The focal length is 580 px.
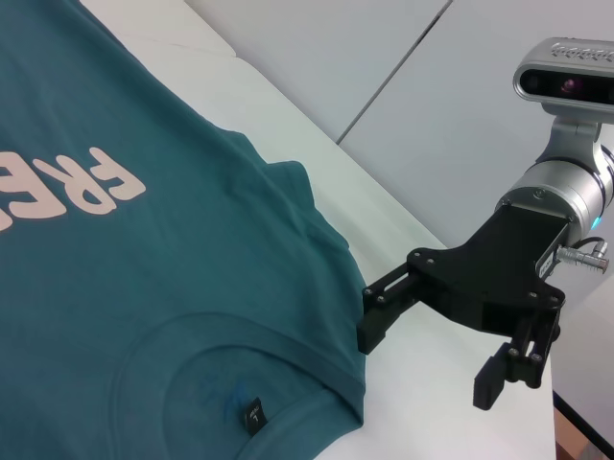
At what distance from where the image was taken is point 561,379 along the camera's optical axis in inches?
30.66

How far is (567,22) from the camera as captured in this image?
703mm

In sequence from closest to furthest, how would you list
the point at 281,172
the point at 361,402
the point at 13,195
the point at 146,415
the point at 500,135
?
1. the point at 146,415
2. the point at 13,195
3. the point at 361,402
4. the point at 281,172
5. the point at 500,135

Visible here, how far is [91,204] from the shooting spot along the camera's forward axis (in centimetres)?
35.9

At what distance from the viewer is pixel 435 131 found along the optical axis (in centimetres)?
79.0

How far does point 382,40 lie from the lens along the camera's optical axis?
2.594ft

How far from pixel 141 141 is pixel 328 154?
35.2 cm

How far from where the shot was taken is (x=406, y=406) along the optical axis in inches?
16.47

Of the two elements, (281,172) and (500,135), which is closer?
(281,172)

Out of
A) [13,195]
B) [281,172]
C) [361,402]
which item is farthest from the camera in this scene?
[281,172]

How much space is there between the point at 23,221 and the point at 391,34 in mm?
604

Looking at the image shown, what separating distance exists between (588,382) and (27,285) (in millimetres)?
723

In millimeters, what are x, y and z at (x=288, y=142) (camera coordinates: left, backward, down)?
(15, -700, -110)

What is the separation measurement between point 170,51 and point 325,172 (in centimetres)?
22.6

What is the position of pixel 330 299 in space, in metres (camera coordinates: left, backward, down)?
(-0.023, -0.448, 0.050)

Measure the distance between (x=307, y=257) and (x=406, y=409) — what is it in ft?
0.46

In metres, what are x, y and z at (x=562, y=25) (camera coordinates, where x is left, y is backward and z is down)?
(-0.313, -0.705, -0.250)

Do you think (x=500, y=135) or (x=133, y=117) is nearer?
(x=133, y=117)

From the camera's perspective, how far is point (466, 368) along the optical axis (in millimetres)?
536

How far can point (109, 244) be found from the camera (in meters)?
0.34

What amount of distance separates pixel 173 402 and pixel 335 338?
0.15 meters

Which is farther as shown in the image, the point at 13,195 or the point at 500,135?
the point at 500,135

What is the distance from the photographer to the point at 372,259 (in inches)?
23.38
